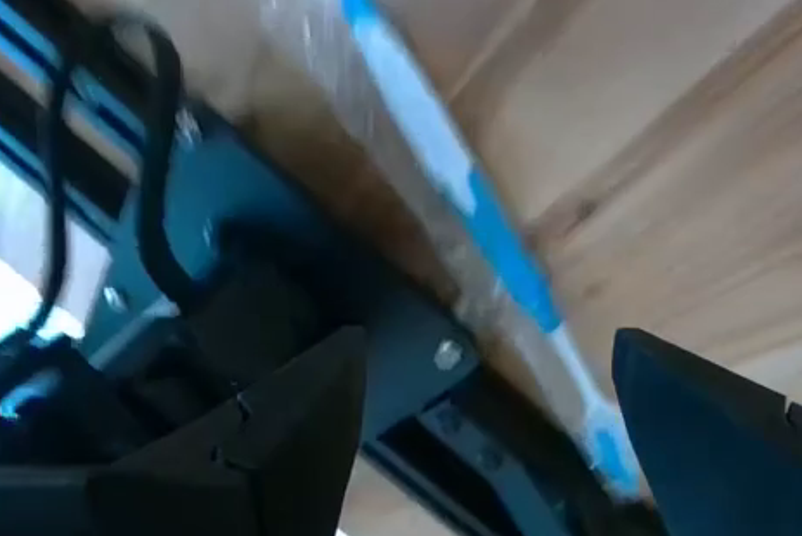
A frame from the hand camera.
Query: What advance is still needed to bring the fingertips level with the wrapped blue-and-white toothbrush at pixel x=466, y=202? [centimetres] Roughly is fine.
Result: 6 cm
